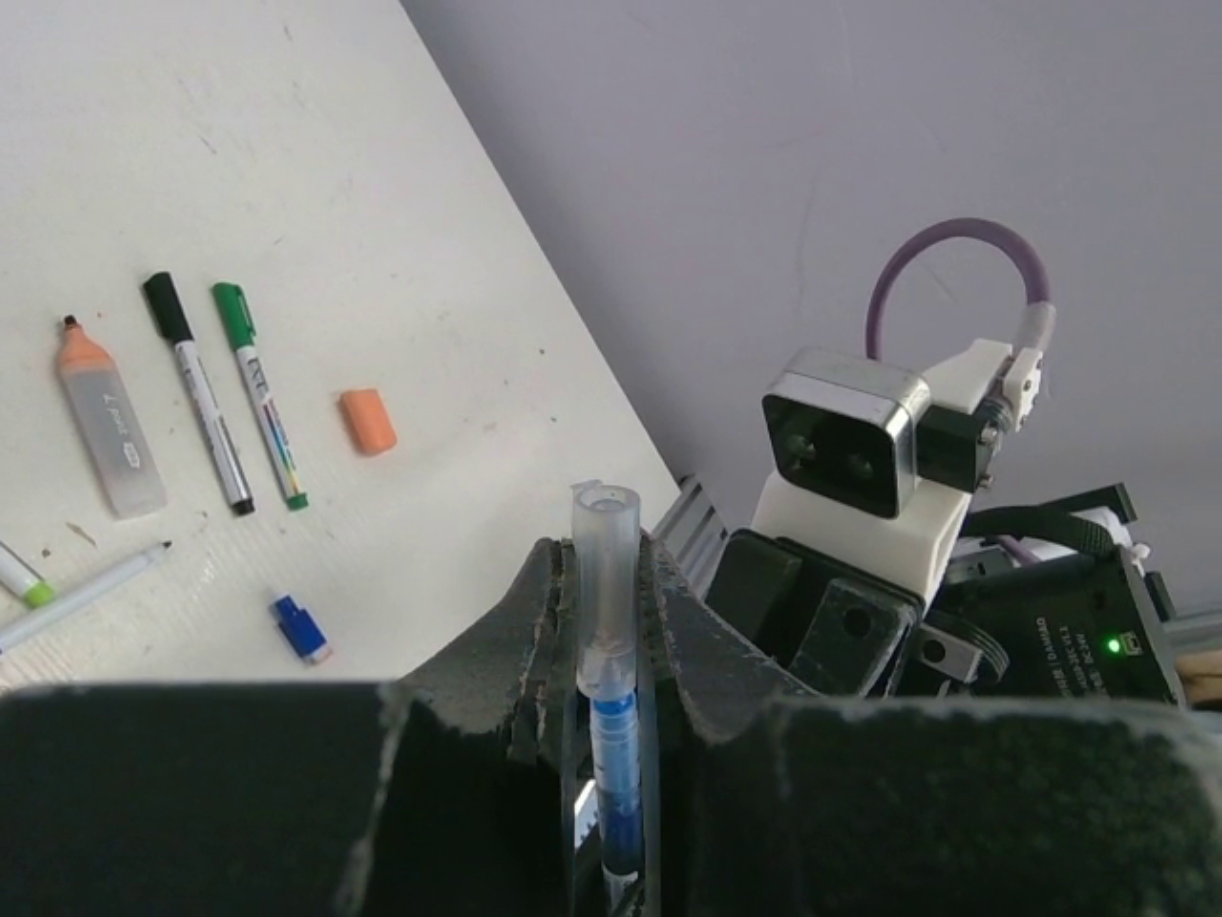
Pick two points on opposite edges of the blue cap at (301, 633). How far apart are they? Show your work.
Real size ≈ 3.9 cm
Opposite edges: (279, 599), (319, 659)
Apparent size = √((319 - 279)² + (659 - 599)²) = 72 px
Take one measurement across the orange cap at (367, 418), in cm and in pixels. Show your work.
Real size ≈ 4.1 cm
Opposite edges: (356, 391), (381, 451)
Apparent size = √((381 - 356)² + (451 - 391)²) = 65 px
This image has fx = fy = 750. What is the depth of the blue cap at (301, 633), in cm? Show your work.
Depth = focal length · real size / apparent size = 750 · 3.9 / 72 = 40.6 cm
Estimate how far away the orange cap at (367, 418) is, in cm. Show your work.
Depth = focal length · real size / apparent size = 750 · 4.1 / 65 = 47.3 cm
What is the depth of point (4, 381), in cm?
33.8
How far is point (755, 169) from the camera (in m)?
0.653
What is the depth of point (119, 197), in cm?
40.9
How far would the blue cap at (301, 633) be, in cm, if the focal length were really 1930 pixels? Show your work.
Depth = focal length · real size / apparent size = 1930 · 3.9 / 72 = 104.5 cm
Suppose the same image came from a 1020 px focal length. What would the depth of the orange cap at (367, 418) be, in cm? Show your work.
Depth = focal length · real size / apparent size = 1020 · 4.1 / 65 = 64.3 cm
